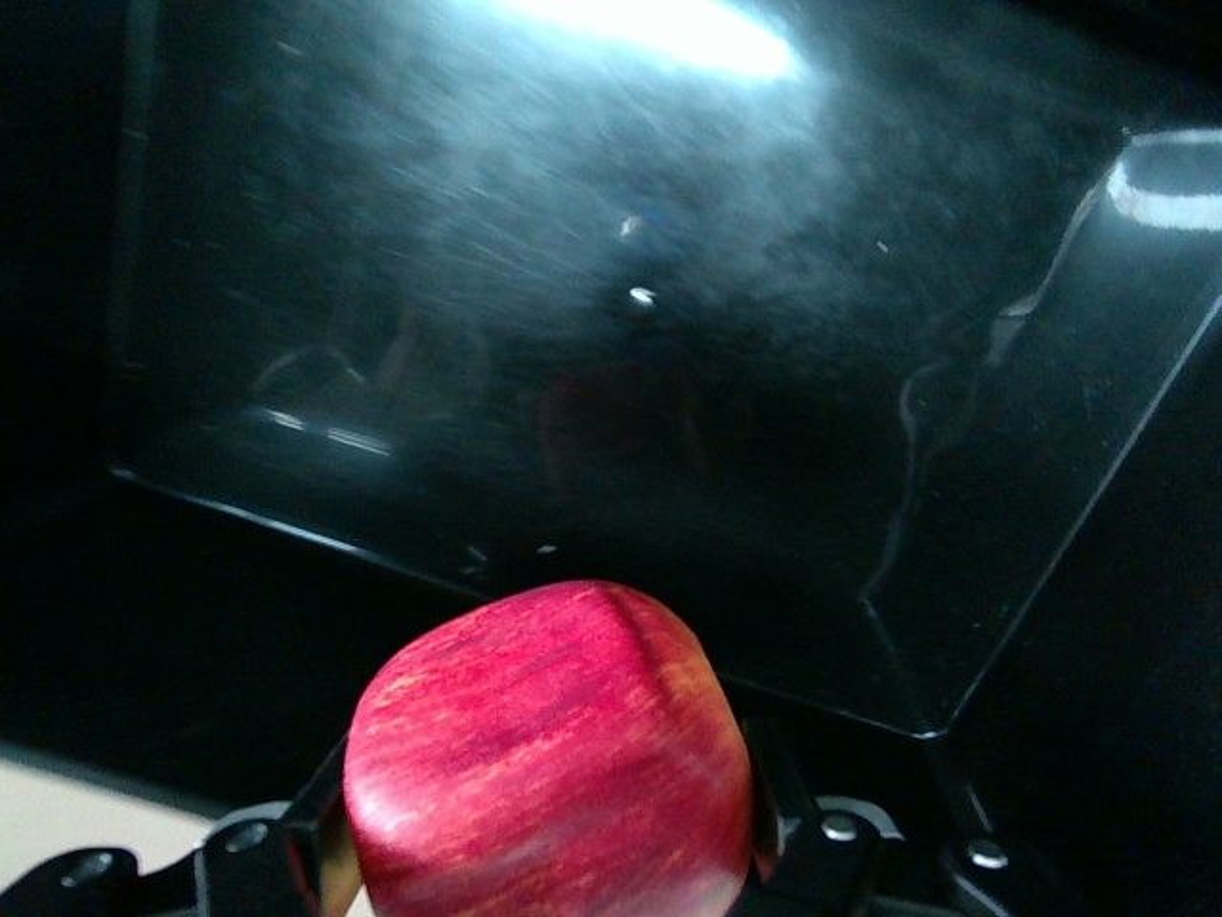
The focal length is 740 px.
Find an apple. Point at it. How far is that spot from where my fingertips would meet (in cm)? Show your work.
Where the fingertips would meet: at (570, 746), depth: about 16.4 cm
Apple: at (545, 763), depth: about 12.0 cm
Forward = object depth - fingertip depth = 12.0 - 16.4 = -4.4 cm
Right of the fingertips: about -0.1 cm
Down from the fingertips: about -1.4 cm
Total distance = sqrt(forward^2 + right^2 + down^2) = sqrt((-4.4)^2 + (-0.1)^2 + (-1.4)^2) = 4.6 cm
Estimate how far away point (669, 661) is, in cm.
13.6
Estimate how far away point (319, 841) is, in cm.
11.8
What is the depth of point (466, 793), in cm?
11.7
